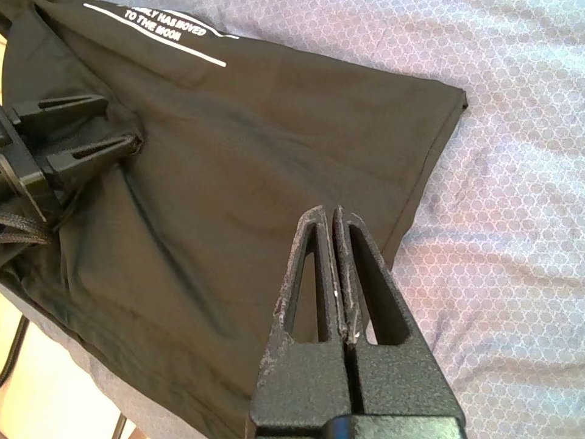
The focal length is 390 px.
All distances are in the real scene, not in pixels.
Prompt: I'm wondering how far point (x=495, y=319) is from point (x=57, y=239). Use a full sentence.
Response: Between point (x=57, y=239) and point (x=495, y=319), the distance is 37 cm.

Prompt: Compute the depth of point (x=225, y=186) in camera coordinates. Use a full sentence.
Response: Point (x=225, y=186) has a depth from the camera of 32 cm.

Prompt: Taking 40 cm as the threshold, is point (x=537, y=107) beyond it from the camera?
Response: No

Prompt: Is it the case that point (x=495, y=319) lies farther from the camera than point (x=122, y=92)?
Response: No

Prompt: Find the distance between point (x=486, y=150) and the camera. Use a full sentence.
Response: The distance between the lens and point (x=486, y=150) is 26 cm.

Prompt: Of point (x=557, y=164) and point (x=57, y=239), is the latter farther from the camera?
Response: Yes

